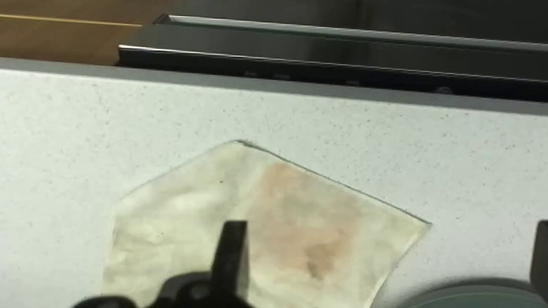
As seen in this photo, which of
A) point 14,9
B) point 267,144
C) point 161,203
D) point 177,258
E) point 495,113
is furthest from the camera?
point 14,9

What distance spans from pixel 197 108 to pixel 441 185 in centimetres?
23.1

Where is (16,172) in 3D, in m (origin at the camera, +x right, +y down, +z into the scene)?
(-0.263, 0.020, 0.547)

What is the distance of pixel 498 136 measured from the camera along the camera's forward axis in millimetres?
439

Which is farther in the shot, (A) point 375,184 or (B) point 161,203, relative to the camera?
(B) point 161,203

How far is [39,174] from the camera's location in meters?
0.543

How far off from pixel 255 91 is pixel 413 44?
218 mm

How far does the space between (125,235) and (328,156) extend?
0.801 ft

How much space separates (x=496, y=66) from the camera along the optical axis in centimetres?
49.9

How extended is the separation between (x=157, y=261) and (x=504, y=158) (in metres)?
0.372

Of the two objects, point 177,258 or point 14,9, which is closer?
point 177,258

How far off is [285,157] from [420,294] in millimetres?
210

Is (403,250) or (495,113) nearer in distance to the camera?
(495,113)

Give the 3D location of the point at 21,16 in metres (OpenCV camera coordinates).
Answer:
(-0.307, -0.167, 0.657)

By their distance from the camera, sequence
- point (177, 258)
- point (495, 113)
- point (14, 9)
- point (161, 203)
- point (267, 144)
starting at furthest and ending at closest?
1. point (14, 9)
2. point (177, 258)
3. point (161, 203)
4. point (267, 144)
5. point (495, 113)

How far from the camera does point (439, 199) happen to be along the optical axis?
482 mm

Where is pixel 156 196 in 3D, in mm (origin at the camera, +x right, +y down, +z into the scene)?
(-116, 42, 525)

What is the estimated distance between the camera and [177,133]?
490 mm

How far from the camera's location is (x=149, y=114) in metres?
0.484

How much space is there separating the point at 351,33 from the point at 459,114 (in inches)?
7.34

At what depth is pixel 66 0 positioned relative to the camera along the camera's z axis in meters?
0.726

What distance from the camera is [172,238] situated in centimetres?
56.1

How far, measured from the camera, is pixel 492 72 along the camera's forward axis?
0.483m
